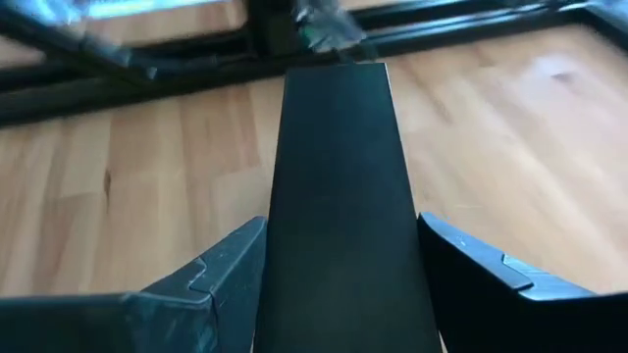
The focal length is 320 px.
Along the approach direction, how far must the gripper still advance to reach the flat black strip at (338,147)? Answer in a sentence.
Answer:
The forward distance from the fingertips along the gripper's pointing direction to the flat black strip at (338,147) is 2.1 cm.
how far left right up down to get on the flat black strip at (338,147)
Answer in a sentence.
Answer:
Before approaching the flat black strip at (338,147), the arm must first move 0.2 cm to the left and 2.4 cm up.
